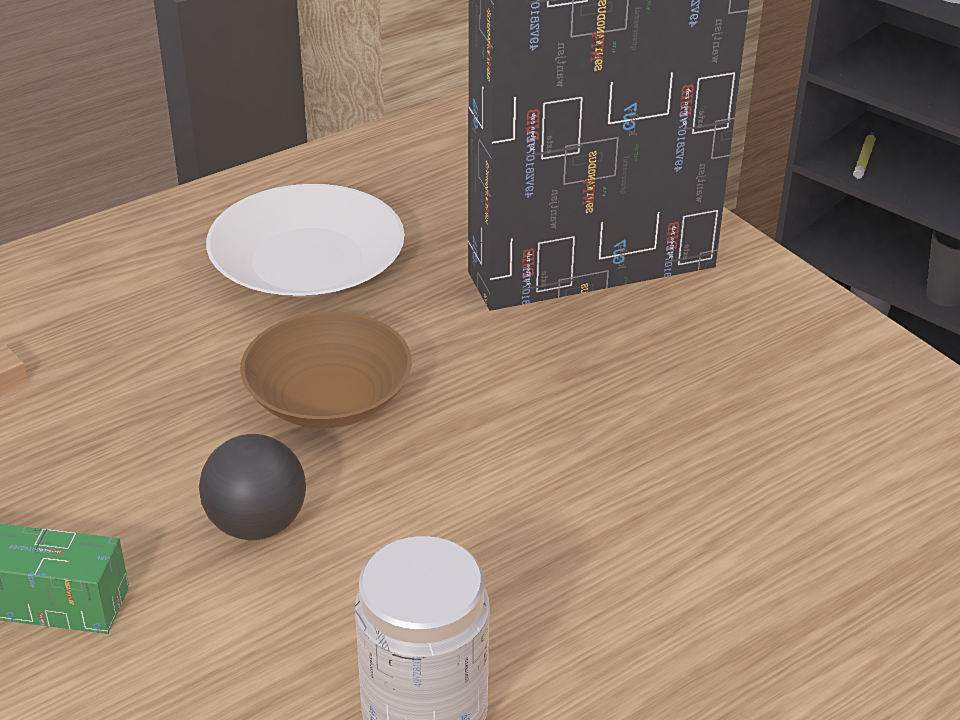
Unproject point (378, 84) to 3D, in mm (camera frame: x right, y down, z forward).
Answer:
(-149, -404, 2253)

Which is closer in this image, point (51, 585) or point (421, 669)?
point (421, 669)

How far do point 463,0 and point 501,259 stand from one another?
1195mm

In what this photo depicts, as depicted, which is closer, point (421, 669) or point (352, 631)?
point (421, 669)

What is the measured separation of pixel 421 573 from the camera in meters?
0.807

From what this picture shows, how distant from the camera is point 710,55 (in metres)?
1.088

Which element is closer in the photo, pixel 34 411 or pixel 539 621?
pixel 539 621

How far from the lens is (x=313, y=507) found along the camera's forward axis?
100.0cm

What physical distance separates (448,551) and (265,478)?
0.545ft

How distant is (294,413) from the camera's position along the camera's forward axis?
1023 mm

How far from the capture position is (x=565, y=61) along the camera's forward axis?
1.052 m

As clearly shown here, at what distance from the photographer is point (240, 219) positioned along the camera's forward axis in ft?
4.033

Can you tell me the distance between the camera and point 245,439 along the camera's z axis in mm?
953

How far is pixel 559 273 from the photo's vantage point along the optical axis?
45.88 inches

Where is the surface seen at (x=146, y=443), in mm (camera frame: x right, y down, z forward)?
(-227, 57, 1047)

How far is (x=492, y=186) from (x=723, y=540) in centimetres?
30.4

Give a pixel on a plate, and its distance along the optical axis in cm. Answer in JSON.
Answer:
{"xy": [305, 239], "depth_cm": 123.3}

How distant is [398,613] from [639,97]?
466mm

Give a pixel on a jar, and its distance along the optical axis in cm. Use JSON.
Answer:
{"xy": [422, 632], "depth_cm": 78.1}
